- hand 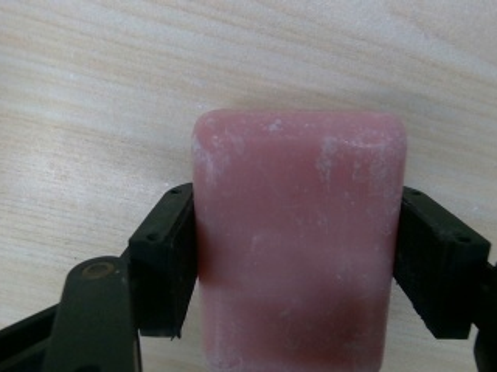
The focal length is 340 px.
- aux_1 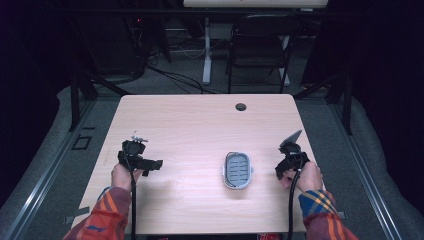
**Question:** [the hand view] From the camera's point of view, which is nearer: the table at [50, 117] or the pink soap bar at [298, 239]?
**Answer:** the pink soap bar

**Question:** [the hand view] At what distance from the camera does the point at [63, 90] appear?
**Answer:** approx. 10.7 cm

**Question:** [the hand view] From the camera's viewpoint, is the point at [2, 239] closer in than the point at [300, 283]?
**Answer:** no

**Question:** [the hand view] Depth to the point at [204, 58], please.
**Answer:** approx. 10.2 cm

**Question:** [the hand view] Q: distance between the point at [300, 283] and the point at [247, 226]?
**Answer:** approx. 1.9 cm

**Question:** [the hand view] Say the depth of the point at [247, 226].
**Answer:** approx. 8.0 cm

